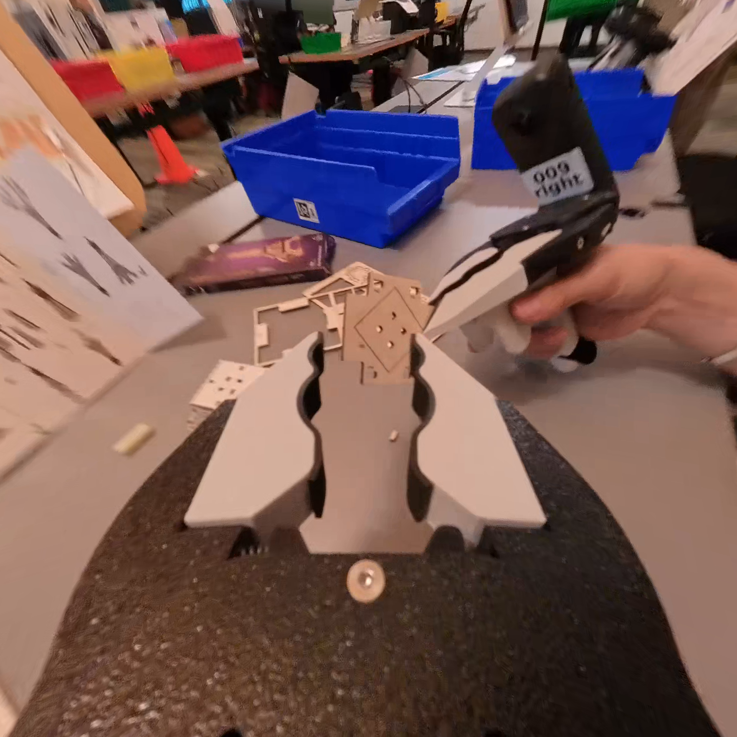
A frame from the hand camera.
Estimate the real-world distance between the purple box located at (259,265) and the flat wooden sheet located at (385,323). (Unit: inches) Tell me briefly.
I'd say 11.6 inches.
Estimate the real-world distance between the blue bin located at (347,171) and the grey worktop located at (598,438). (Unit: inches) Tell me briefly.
I'd say 14.4 inches.
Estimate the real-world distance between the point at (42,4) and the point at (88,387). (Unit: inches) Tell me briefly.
I'd say 344.8 inches.
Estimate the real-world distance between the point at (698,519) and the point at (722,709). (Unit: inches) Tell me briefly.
I'd say 3.5 inches.
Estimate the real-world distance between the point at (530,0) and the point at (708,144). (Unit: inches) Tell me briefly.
I'd say 186.1 inches.
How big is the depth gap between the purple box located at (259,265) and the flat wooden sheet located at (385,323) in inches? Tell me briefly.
Depth difference is 9.1 inches.
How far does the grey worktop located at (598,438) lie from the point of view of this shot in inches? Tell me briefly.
It's 9.0 inches away.
